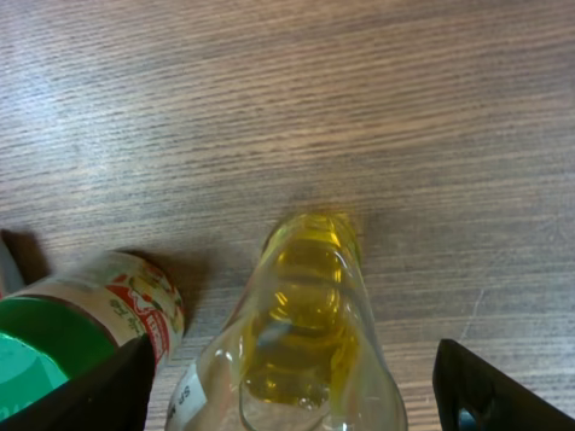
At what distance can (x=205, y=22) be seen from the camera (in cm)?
17.5

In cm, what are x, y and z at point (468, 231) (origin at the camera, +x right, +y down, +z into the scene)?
(8.3, 0.7, 17.9)

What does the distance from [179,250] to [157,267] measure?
15 mm

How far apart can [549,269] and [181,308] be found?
17.6 centimetres

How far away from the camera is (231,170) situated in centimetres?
18.6

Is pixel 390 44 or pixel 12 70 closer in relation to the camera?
pixel 390 44

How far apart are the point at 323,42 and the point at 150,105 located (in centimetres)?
8.5

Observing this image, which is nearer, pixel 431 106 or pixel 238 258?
pixel 431 106

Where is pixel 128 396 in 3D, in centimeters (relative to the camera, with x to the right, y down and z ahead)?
(-3.3, 3.8, 8.2)

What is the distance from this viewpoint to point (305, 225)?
0.595 feet

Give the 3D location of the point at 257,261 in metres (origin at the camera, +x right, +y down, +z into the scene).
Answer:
(-0.014, 0.022, 0.191)

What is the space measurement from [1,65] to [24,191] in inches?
2.41

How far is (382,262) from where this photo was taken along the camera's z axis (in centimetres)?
18.6

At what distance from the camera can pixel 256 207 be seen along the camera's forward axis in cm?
18.8

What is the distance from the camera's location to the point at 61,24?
0.598 ft

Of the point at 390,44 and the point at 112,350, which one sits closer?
the point at 112,350

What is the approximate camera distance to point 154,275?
18.7cm

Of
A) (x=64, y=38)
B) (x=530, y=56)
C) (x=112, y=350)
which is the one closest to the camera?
(x=112, y=350)

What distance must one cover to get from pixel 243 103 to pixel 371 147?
6.2 cm

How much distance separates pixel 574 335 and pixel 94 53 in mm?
263

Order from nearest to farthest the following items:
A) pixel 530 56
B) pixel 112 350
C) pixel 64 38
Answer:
pixel 112 350
pixel 530 56
pixel 64 38

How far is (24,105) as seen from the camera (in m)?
0.19

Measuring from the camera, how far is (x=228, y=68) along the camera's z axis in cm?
17.8
